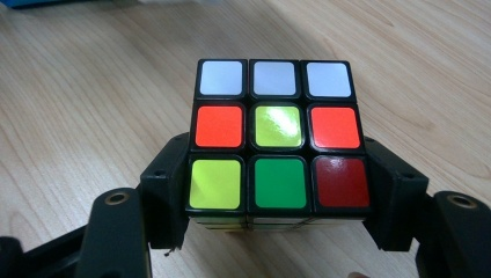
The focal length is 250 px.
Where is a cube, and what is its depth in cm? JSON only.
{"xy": [277, 136], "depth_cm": 7.1}
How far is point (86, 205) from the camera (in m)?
0.13
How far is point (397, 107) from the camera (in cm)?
17.1
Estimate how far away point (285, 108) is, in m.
0.08
